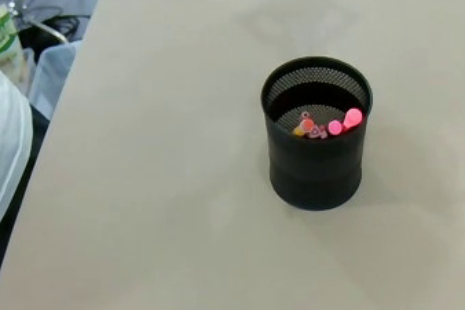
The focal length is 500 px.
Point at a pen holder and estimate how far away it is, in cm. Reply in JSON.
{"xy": [315, 172], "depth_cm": 37.0}
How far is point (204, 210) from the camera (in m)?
0.441
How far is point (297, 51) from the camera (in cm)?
51.2
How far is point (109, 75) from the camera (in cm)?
55.4
